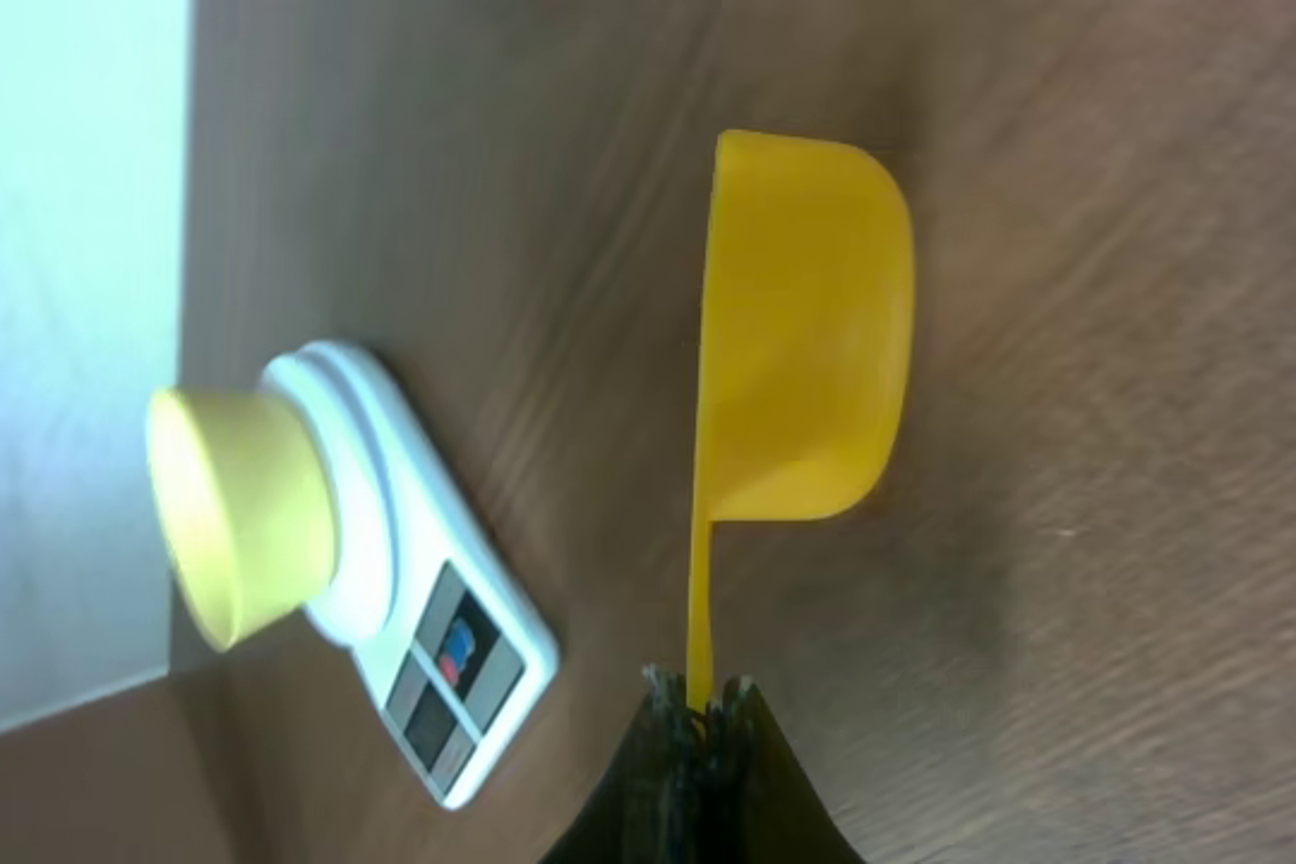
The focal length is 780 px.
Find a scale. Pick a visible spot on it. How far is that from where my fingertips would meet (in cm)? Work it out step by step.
Where the fingertips would meet: at (713, 716), depth ≈ 9.5 cm
Scale: at (421, 603), depth ≈ 33.5 cm
Ahead = object depth - fingertip depth = 33.5 - 9.5 = 24.0 cm
Right of the fingertips ≈ -12.7 cm
Down from the fingertips ≈ 4.0 cm
Distance = √(ahead² + right² + down²) = √(24.0² + (-12.7)² + 4.0²) = 27.4 cm
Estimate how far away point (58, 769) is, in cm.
90.8
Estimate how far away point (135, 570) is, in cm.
84.0
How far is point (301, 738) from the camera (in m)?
0.60
